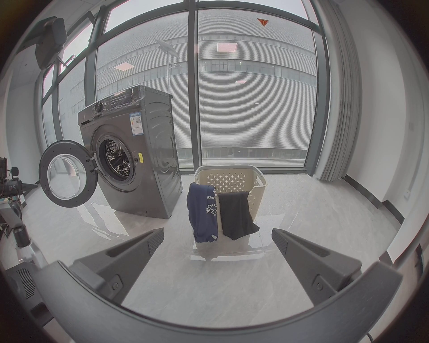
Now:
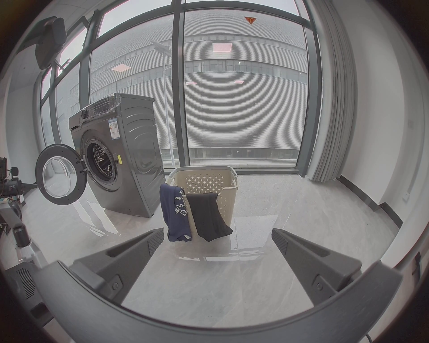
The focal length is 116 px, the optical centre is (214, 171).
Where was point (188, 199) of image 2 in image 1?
[220, 198]
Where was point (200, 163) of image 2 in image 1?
[210, 163]
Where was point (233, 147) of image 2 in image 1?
[246, 147]
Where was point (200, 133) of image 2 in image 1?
[213, 133]
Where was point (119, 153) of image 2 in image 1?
[140, 151]
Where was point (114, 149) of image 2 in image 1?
[134, 147]
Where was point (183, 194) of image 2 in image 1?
[215, 193]
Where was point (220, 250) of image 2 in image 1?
[246, 248]
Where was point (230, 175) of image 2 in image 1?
[252, 174]
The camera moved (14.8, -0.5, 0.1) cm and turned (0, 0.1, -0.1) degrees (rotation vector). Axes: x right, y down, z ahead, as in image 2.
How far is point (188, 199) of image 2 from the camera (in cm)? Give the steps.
Match in image 1: (220, 198)
Lens distortion: small
With the camera's turn undone = (220, 198) rotated by (0, -0.1, 0.1) degrees = (220, 198)
Disparity in x = 220 - 188 = 32 px
Pixels from centre = 220 - 214 = 6 px
Depth = (focal length * move right - pixels from centre * move ahead) / disparity = (116 * 14.8 - 6 * 0.1) / 32 = (1716.8 - 0.6) / 32 = 1716.2 / 32 = 53.6 cm
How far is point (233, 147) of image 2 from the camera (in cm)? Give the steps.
Match in image 1: (246, 147)
Lens distortion: small
With the camera's turn undone = (246, 147) rotated by (0, -0.1, 0.1) degrees = (246, 147)
Disparity in x = 246 - 233 = 13 px
Pixels from centre = 246 - 214 = 32 px
Depth = (focal length * move right - pixels from centre * move ahead) / disparity = (116 * 14.8 - 32 * 0.1) / 13 = (1716.8 - 3.2) / 13 = 1713.6 / 13 = 131.8 cm
